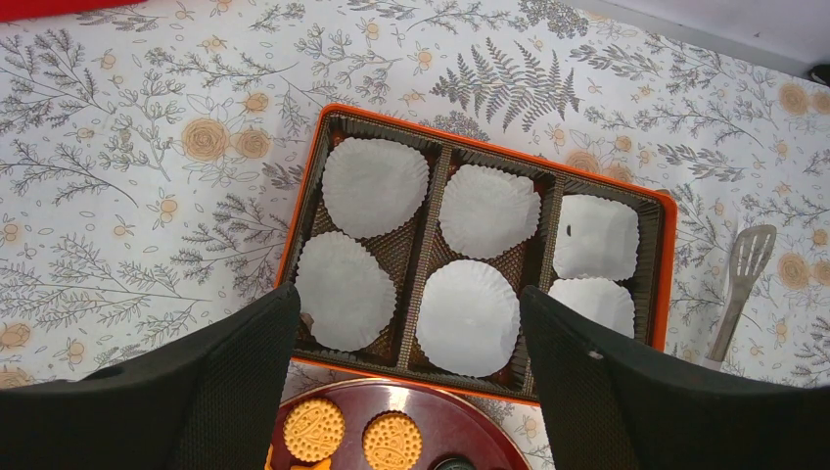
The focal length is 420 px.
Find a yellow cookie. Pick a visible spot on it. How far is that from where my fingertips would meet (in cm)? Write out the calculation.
Where the fingertips would meet: pixel (410, 292), depth ≈ 14.9 cm
Yellow cookie: pixel (392, 441), depth ≈ 34.3 cm
Ahead = object depth − fingertip depth = 34.3 − 14.9 = 19.4 cm
Right of the fingertips ≈ -1.8 cm
Down from the fingertips ≈ 14.6 cm
Straight-line distance = √(ahead² + right² + down²) = √(19.4² + (-1.8)² + 14.6²) = 24.3 cm
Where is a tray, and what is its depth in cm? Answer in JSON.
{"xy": [459, 433], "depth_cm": 36.3}
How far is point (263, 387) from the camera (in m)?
0.11
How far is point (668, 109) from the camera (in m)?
0.46
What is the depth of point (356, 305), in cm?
34.9
